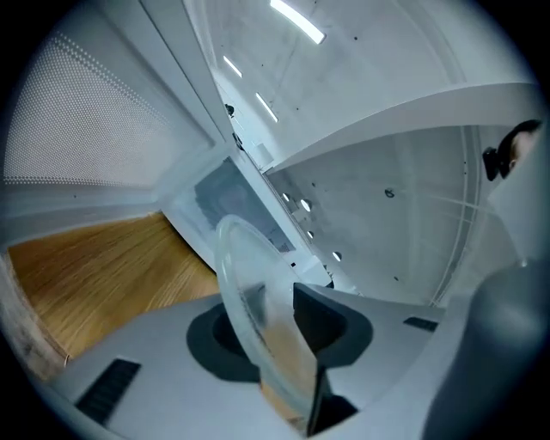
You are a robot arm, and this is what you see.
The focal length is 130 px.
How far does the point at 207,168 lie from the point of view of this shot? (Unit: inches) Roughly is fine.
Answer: 9 in
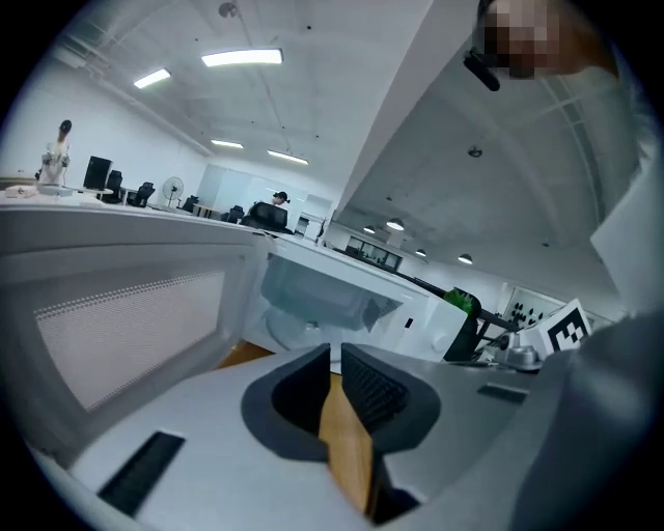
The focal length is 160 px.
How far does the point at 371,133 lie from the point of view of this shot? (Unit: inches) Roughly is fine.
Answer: 44 in
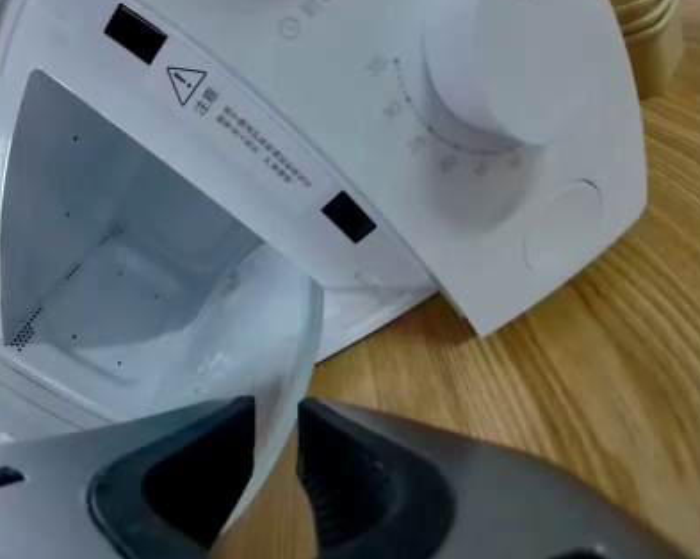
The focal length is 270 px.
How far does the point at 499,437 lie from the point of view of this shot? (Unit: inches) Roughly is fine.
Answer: 4 in
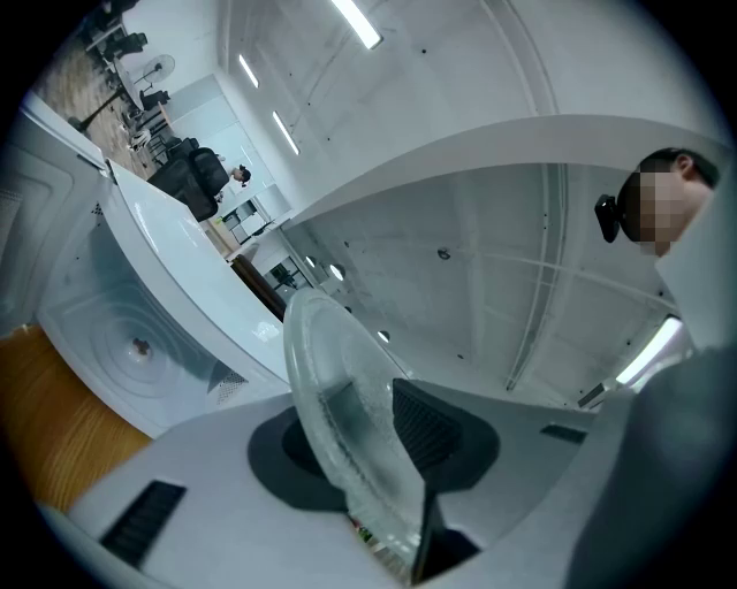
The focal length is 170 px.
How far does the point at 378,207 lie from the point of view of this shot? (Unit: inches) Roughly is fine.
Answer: 102 in
